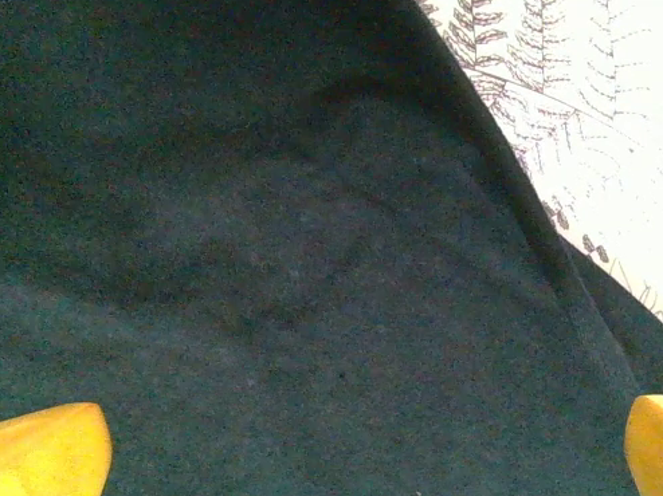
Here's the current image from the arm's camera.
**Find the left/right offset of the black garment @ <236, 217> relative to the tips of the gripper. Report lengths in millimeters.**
32 mm left, more or less.

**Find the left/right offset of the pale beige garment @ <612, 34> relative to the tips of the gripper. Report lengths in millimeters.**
69 mm right, more or less.

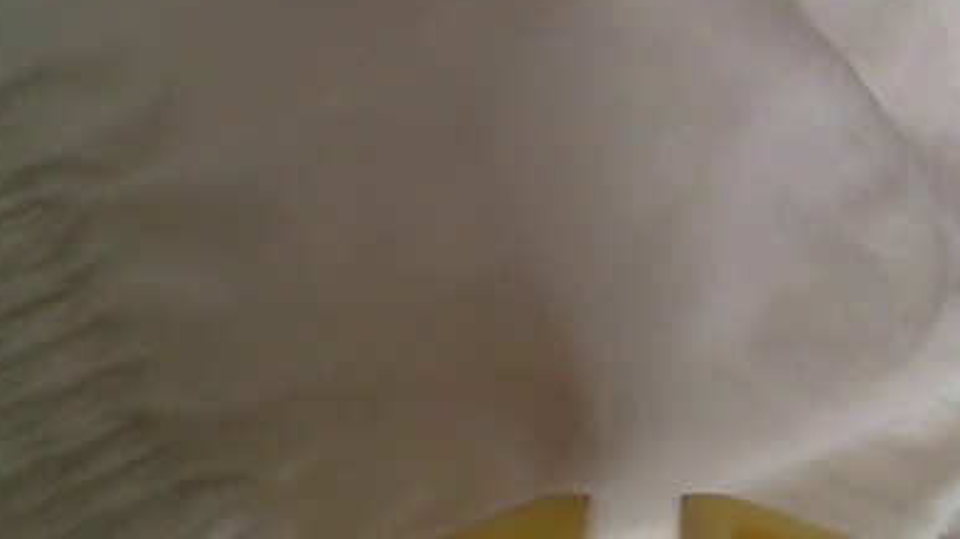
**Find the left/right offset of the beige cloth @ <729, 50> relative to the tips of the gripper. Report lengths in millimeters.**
18 mm right, more or less.

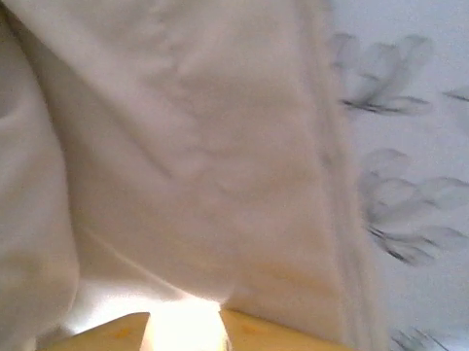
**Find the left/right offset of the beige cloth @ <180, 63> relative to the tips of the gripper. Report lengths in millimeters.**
1 mm left, more or less.

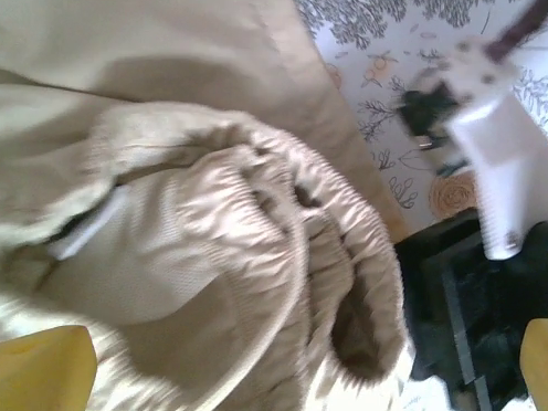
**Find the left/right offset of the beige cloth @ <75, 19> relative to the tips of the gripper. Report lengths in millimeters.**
118 mm left, more or less.

